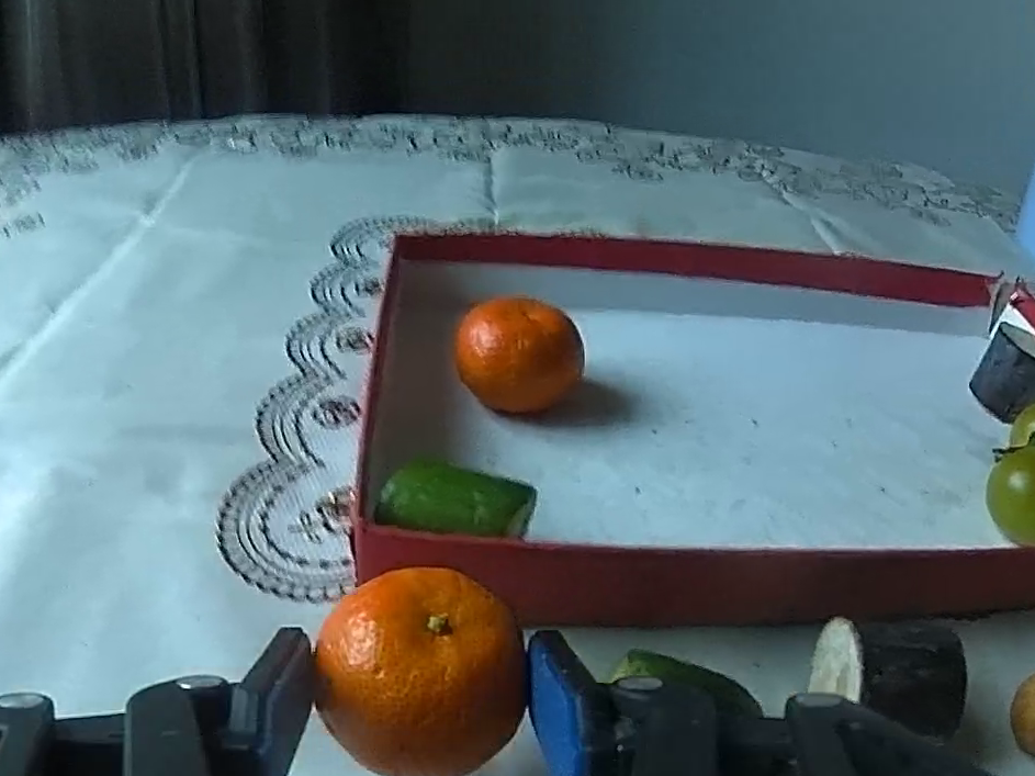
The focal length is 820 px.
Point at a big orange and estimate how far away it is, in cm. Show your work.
Position in the image: (418, 655)
Opposite edges: (319, 678), (523, 672)
Size in the image = sqrt((523 - 319)^2 + (678 - 672)^2) = 204 px
Real size ≈ 3.4 cm
Depth = focal length * real size / size in the image = 820 * 3.4 / 204 = 13.7 cm
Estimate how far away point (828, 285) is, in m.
0.34
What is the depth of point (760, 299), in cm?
34.4
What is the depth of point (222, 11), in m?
0.85
